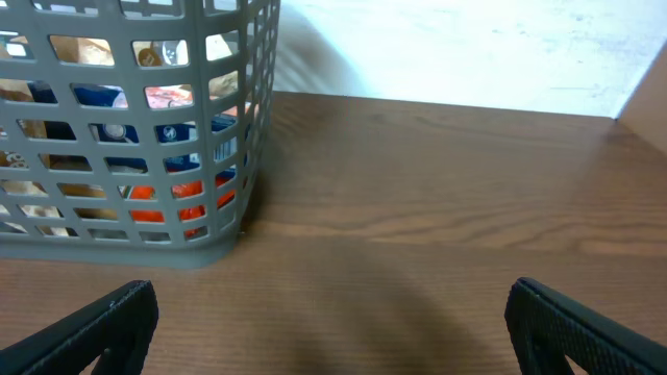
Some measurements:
Q: I want to know how far the spot at pixel (450, 310) is from the camera. [inches] Roughly is fine.
A: 11
Q: What's the depth to the spot at pixel (299, 103)? [inches] Roughly is fine.
A: 22
Q: Distance from the spot at pixel (636, 103) to the spot at pixel (448, 123)? [inches] Roughly is fine.
A: 13
Q: I want to know how far the spot at pixel (448, 123) is from the camera. [inches] Roughly is fine.
A: 22
